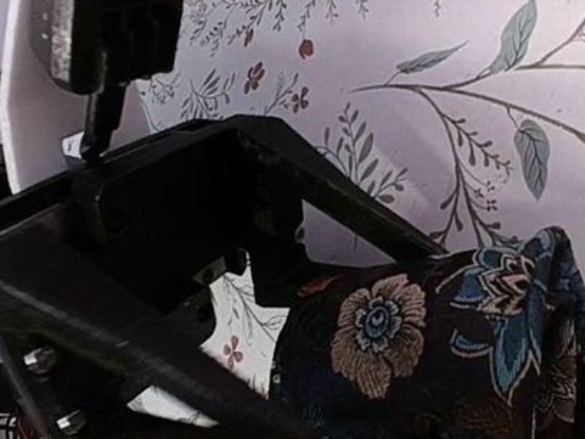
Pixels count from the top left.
**Question:** Determine the additional camera distance of the spot at pixel x=438, y=17 over the spot at pixel x=142, y=286.
a: 0.084 meters b: 0.043 meters c: 0.022 meters
**Answer:** c

**Question:** Now determine: the spot at pixel x=278, y=0 or the spot at pixel x=357, y=246, which is farther from the camera?
a: the spot at pixel x=278, y=0 b: the spot at pixel x=357, y=246
**Answer:** a

**Question:** Checking: how far is the spot at pixel x=382, y=314 from my camera right now?
a: 0.170 meters b: 0.100 meters c: 0.288 meters
**Answer:** b

**Question:** Camera distance of the spot at pixel x=327, y=314?
a: 0.893 meters b: 0.220 meters c: 0.109 meters d: 0.443 meters
**Answer:** c

**Question:** distance camera the spot at pixel x=425, y=378
a: 0.088 meters b: 0.043 meters c: 0.021 meters
**Answer:** a

**Question:** How far apart are the spot at pixel x=142, y=286 and the spot at pixel x=278, y=0 in real space, point to point?
a: 0.341 meters b: 0.175 meters
**Answer:** b

